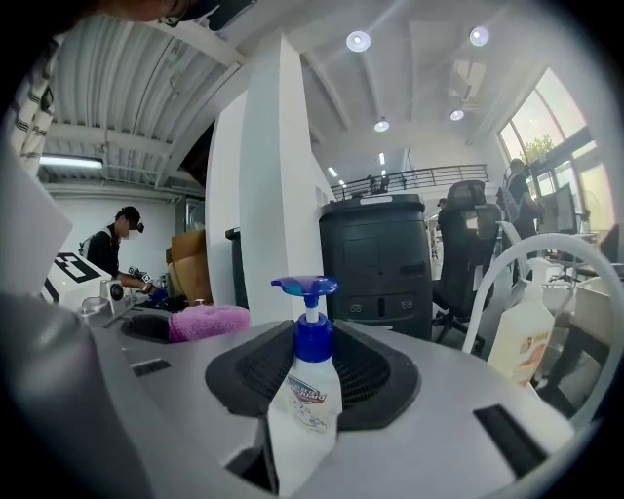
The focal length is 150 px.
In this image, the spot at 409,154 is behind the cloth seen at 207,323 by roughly 4216 mm.
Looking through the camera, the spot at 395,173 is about 4709 mm away.
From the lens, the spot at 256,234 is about 459 mm away.
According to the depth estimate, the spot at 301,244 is 481 mm from the camera.
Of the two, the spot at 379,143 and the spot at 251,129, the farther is the spot at 379,143.
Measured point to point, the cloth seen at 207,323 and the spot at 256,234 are 396 mm apart.
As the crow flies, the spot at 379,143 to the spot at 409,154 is 1157 mm.
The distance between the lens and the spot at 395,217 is 574 mm.
